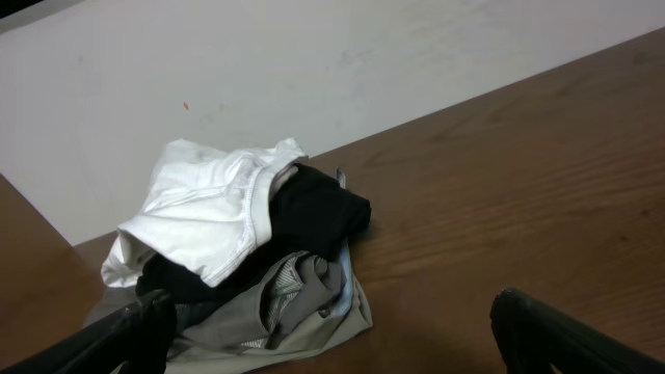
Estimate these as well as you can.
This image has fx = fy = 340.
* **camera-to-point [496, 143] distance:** 0.456 m
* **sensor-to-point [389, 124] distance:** 0.610 m
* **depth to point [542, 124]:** 0.456 m
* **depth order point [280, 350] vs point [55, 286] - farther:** point [55, 286]
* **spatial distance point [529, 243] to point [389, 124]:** 0.358 m
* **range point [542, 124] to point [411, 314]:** 0.339 m
